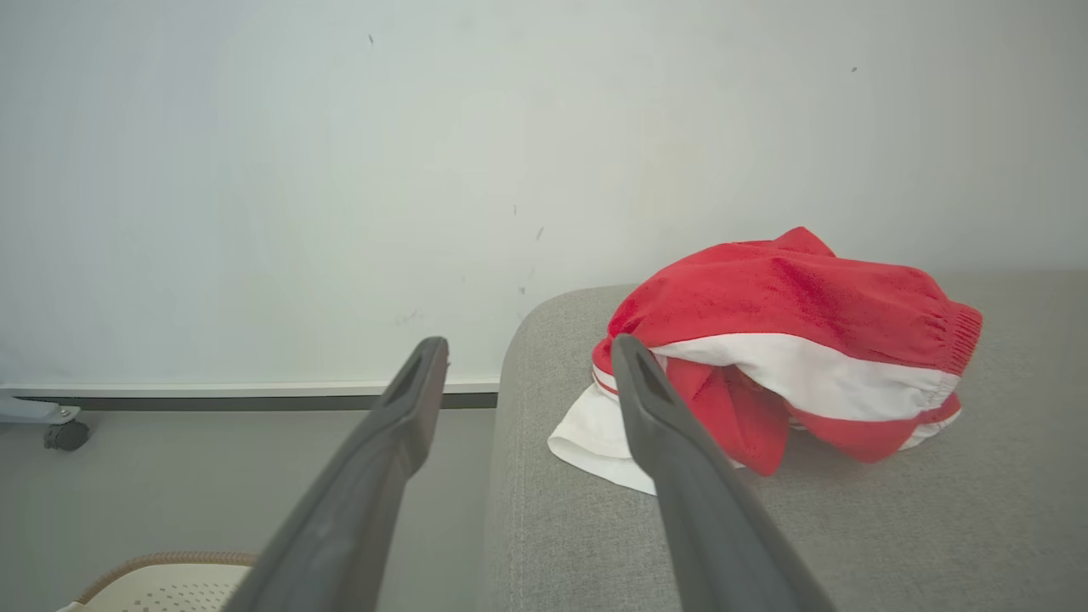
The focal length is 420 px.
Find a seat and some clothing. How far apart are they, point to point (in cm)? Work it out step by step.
Seat: pixel (896, 533), depth ~ 20.9 cm
Clothing: pixel (790, 341), depth ~ 21.4 cm
Gap across the image ~ 11.6 cm
Depth gap = 21.4 - 20.9 = 0.5 cm
Distance = sqrt(gap across the image**2 + depth gap**2) = sqrt(11.6**2 + 0.5**2) = 11.6 cm
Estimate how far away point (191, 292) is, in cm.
64.8
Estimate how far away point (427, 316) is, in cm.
66.3
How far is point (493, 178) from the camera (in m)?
0.538
